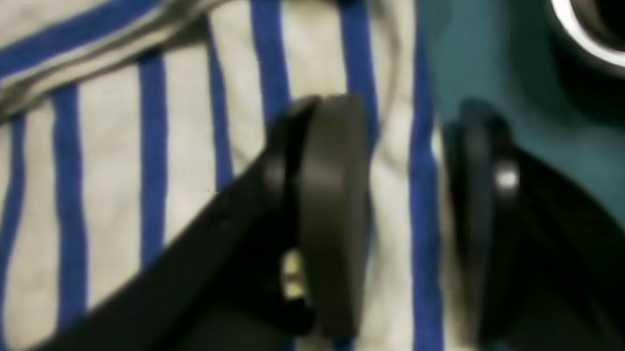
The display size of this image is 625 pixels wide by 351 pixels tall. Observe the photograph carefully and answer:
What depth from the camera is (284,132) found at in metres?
0.092

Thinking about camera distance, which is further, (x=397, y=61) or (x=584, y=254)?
(x=397, y=61)

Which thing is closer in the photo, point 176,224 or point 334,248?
point 334,248

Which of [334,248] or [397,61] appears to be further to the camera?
[397,61]

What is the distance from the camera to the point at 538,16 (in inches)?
4.18

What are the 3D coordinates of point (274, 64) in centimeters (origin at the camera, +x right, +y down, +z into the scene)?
(-0.7, -2.3, 11.7)

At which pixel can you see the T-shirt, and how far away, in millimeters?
[6,4], 129 millimeters

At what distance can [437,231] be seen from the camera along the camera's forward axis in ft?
0.328

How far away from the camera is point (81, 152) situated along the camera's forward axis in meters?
0.138

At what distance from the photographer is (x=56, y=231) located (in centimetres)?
14.2

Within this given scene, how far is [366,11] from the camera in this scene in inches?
4.39

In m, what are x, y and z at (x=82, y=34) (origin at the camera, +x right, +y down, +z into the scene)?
(-0.047, -0.030, 0.127)

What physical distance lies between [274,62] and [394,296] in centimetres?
5.3

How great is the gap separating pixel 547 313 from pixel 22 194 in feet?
0.404

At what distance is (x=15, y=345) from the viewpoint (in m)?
0.145

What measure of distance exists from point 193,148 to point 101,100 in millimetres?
25

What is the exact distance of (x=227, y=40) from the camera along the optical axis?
0.119m
